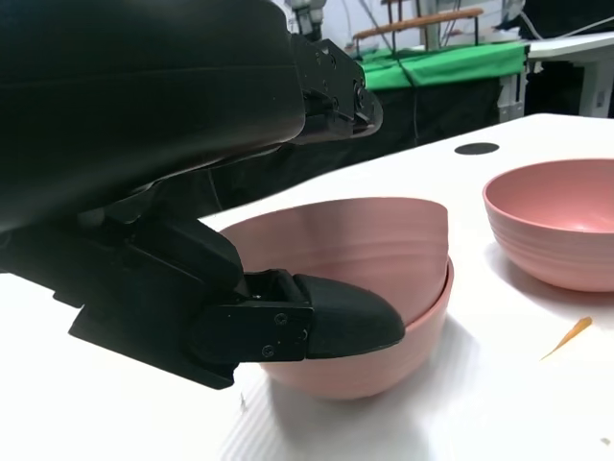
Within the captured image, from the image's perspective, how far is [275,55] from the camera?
0.277 feet

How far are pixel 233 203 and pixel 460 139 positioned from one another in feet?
1.585

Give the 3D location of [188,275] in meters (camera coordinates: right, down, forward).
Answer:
(-0.031, 0.011, 0.095)

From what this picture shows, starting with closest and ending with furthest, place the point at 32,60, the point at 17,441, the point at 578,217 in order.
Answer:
the point at 32,60
the point at 17,441
the point at 578,217

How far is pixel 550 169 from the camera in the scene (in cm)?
30.9

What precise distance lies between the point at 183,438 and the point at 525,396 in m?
0.170

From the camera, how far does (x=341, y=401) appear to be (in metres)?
0.197

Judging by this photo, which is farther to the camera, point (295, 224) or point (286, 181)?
point (286, 181)

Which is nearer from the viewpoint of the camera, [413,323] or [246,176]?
[413,323]

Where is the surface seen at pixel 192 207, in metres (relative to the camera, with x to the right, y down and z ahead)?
(-0.257, -0.049, 0.815)

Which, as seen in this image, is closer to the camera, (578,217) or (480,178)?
(578,217)

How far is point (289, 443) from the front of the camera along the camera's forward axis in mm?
179

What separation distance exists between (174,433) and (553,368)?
19.7 centimetres

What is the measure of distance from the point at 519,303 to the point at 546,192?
12.4 cm

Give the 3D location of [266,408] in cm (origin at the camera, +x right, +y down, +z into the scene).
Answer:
(-2.4, 9.4, 20.1)

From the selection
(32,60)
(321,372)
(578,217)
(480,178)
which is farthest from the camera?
(480,178)

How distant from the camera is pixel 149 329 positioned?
0.092m

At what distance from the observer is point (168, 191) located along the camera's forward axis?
79.2 centimetres

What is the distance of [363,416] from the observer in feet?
0.609

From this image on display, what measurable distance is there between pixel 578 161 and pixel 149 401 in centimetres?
35.4

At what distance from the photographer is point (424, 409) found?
18.3cm

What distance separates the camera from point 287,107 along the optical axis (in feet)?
0.287

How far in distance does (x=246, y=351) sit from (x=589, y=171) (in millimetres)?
317
